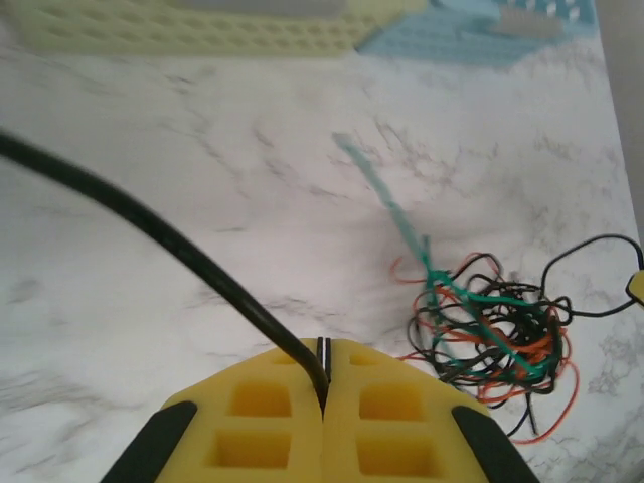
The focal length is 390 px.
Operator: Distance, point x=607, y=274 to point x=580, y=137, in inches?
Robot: I'd say 6.4 inches.
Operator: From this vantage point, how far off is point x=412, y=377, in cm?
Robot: Close to 7.3 centimetres.
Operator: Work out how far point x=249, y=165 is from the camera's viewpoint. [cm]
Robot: Roughly 24.4 centimetres from the viewpoint.
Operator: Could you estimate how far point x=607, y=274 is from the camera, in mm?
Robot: About 451 millimetres.
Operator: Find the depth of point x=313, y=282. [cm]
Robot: I'd estimate 25.6 centimetres.
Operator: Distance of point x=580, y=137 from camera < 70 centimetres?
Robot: yes
